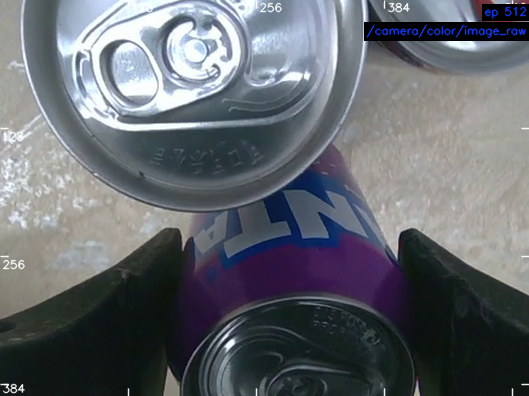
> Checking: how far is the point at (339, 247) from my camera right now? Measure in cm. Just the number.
11.2
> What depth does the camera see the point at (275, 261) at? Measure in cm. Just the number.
10.8
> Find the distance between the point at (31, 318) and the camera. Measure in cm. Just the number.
8.5
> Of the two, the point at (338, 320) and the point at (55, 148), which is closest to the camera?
point at (338, 320)
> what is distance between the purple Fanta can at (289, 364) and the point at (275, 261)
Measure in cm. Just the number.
2.3
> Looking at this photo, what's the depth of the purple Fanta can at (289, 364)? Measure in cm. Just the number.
10.5
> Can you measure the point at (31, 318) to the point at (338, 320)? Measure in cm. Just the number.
5.9
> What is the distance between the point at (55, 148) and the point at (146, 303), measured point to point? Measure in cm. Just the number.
14.0
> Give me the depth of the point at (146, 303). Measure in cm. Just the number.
11.3
